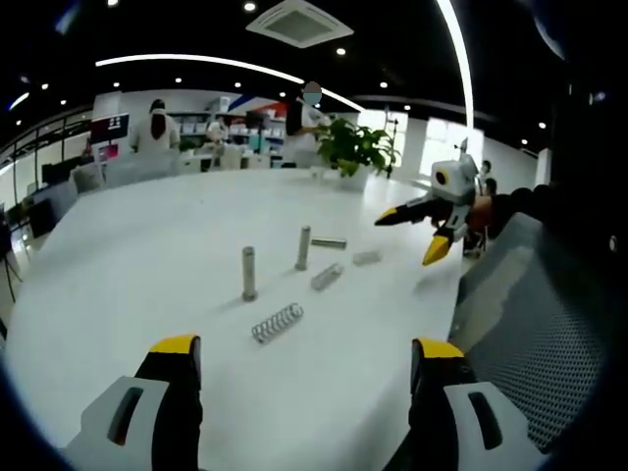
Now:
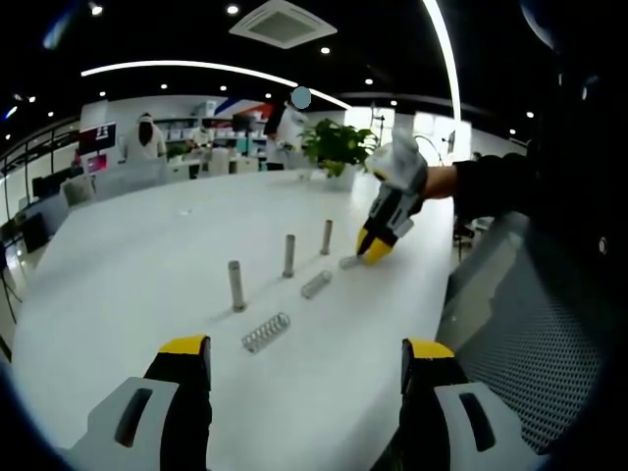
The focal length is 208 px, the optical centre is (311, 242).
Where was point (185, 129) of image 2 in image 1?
[199, 123]
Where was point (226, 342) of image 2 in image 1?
[234, 332]
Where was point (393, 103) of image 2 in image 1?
[407, 108]
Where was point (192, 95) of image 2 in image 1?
[207, 90]
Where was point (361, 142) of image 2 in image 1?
[375, 143]
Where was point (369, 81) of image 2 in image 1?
[384, 85]
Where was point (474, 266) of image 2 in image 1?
[484, 270]
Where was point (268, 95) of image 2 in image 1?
[282, 94]
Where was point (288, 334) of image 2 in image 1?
[300, 326]
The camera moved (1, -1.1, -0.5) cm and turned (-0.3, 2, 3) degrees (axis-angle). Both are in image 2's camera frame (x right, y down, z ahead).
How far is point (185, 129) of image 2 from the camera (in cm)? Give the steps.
Match in image 1: (199, 123)
Lens distortion: too large to triangulate
Depth by eye ≈ 336.0 cm
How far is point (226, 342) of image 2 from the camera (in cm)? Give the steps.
Match in image 1: (234, 332)
Lens distortion: too large to triangulate
Depth by eye ≈ 16.8 cm
